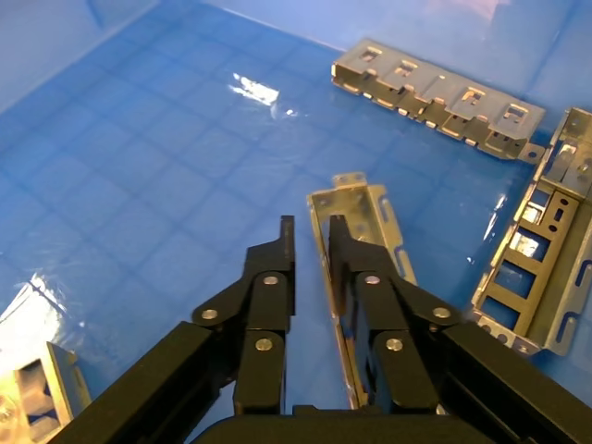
Question: Width across the tabbed metal plate near column 477, row 115, please. Tell me briefly.
Answer: roughly 3.4 cm

Question: What's the depth to the tabbed metal plate near column 477, row 115? Tell me briefly.
Answer: 21.2 cm from the camera.

Question: How long is the tabbed metal plate near column 477, row 115 physically? Tell me briefly.
Answer: Estimated 11.5 cm.

